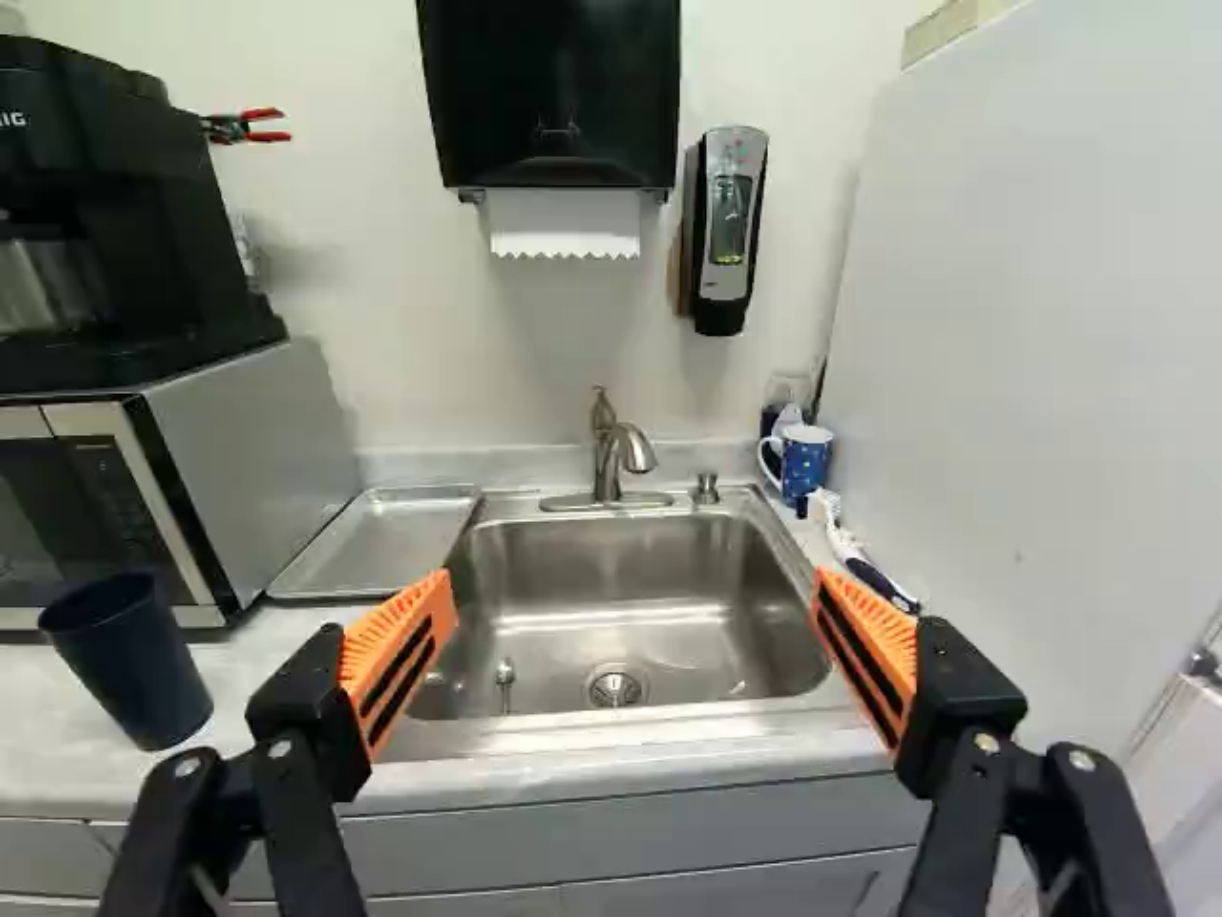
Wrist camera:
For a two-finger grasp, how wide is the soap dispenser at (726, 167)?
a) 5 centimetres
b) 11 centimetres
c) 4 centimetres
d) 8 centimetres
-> b
